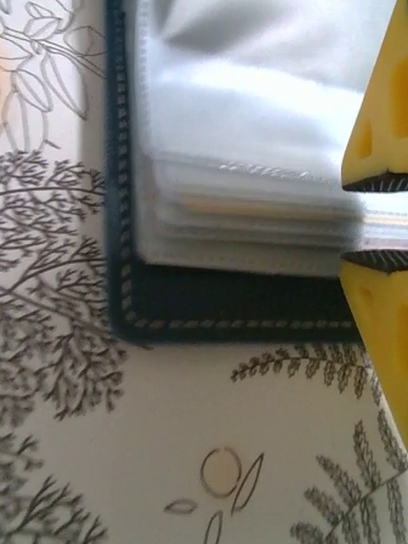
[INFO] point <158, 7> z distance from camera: 10 cm.
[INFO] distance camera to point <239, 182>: 9 cm.
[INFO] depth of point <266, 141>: 10 cm.
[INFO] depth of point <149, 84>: 9 cm.
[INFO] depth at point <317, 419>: 9 cm.
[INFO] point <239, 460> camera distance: 8 cm.
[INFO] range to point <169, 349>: 9 cm.
